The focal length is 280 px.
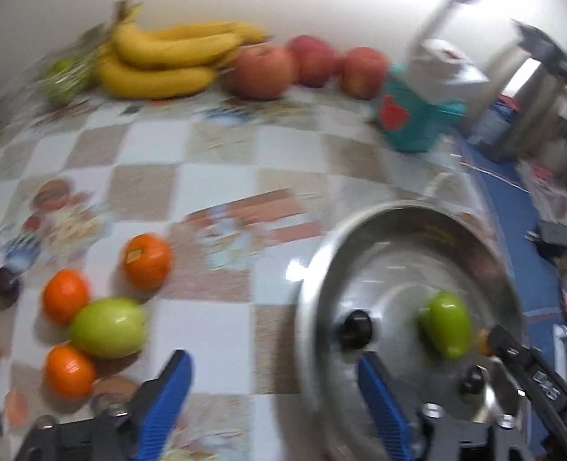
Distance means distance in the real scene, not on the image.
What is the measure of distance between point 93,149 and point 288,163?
0.200 meters

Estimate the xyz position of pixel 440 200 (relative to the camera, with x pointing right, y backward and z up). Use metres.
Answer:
(0.176, -0.278, 0.041)

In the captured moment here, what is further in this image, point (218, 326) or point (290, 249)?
point (290, 249)

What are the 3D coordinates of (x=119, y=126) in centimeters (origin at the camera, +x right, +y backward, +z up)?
(-17.2, -24.9, 12.1)

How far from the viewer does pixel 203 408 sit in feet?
0.466

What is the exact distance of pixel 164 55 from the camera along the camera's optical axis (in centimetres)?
24.7

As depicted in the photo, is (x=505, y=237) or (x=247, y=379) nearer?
(x=247, y=379)

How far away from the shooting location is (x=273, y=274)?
197 millimetres

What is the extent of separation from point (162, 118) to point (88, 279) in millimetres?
182

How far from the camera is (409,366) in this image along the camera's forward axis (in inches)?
7.06

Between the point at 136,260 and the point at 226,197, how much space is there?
92mm

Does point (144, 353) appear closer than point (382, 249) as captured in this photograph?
Yes

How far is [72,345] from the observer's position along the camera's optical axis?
0.407 feet

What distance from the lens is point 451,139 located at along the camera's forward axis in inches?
14.29

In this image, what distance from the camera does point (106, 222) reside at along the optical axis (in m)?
0.195

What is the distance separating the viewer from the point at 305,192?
0.239 meters

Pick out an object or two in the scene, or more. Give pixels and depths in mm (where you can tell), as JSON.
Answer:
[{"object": "green apple", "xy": [108, 328], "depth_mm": 127}, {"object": "steel bowl", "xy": [489, 251], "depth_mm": 215}, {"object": "green fruit", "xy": [449, 324], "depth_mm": 169}, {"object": "plum", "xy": [6, 282]}]

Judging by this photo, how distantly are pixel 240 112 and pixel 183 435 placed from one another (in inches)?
11.75
